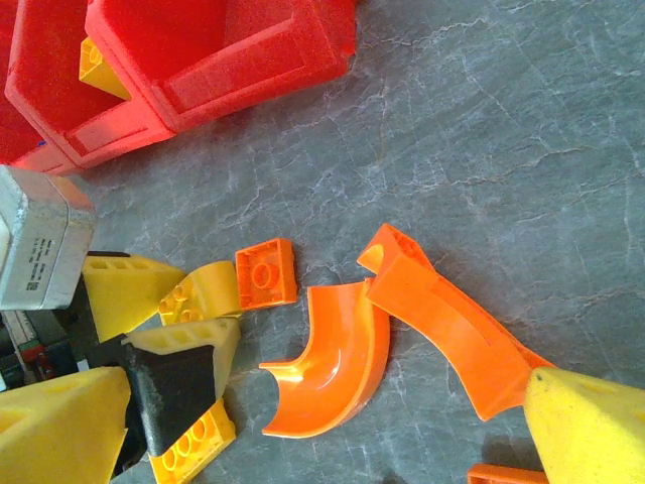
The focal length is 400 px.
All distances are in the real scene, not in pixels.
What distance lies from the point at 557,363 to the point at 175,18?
0.257 metres

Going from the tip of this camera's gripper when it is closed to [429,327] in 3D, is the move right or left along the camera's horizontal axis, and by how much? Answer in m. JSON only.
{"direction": "right", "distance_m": 0.032}

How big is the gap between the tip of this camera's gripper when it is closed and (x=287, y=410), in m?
0.101

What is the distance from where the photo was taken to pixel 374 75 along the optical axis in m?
0.191

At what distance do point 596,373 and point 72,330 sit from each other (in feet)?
0.776

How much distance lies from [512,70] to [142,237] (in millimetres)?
261

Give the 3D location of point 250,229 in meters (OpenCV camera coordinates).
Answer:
(-0.044, -0.005, 0.226)

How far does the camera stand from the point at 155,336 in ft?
0.577

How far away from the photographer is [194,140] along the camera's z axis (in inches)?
10.67

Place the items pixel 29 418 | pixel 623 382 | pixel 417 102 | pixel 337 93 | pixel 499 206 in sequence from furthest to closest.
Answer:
pixel 337 93 > pixel 417 102 > pixel 499 206 > pixel 623 382 > pixel 29 418

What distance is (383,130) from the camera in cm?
18.4

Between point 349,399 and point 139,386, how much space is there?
8.5cm

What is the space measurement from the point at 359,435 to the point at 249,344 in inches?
3.04

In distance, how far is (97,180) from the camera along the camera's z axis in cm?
34.9

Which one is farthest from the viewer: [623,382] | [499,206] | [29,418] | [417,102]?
[417,102]

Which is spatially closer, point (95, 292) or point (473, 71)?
point (473, 71)

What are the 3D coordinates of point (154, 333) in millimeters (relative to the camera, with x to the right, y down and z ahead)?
(-78, 43, 178)

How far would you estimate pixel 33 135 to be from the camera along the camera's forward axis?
370mm

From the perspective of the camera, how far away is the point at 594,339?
12.7cm

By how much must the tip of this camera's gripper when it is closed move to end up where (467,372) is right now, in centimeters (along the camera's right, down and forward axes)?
(4.2, 0.5, 2.6)

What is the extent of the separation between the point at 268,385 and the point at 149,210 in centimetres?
16.6

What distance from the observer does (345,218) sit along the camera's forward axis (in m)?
0.190

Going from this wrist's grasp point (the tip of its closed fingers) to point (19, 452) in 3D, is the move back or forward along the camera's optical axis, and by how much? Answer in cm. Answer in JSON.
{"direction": "back", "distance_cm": 3.2}

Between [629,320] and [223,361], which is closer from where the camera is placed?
[629,320]

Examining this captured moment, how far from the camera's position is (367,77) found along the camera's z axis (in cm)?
19.3

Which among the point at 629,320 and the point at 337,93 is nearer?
the point at 629,320

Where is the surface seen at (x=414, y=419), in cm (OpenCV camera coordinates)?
(3.5, 7.3, 15.7)
